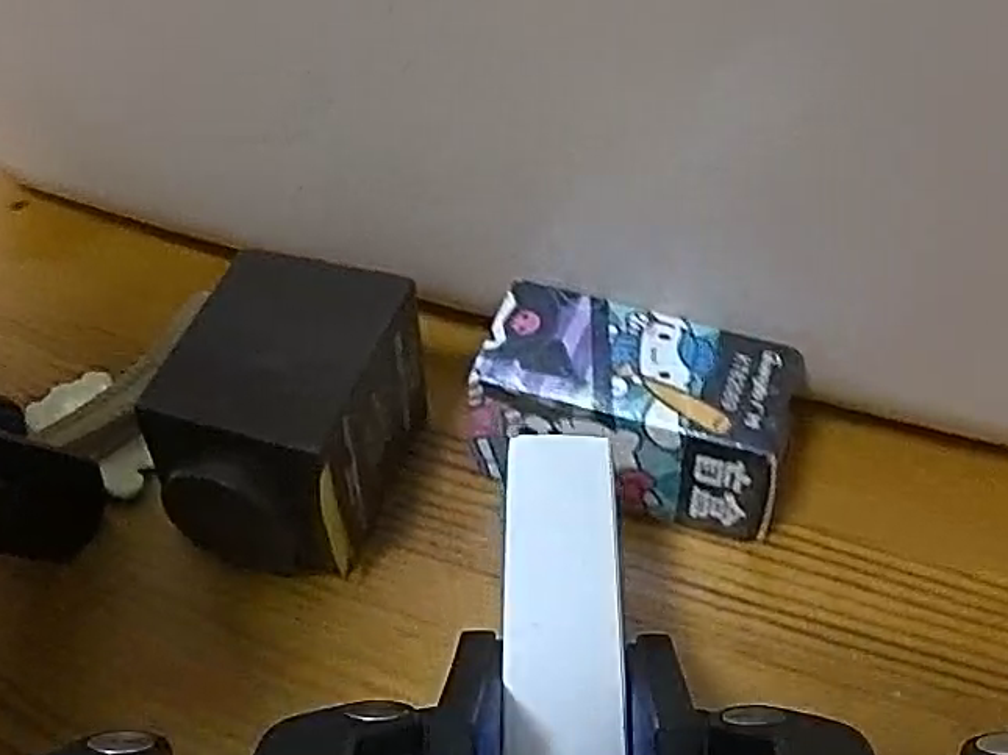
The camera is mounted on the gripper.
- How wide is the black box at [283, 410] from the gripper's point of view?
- 0.043m.
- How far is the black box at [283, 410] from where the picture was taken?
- 0.172m.
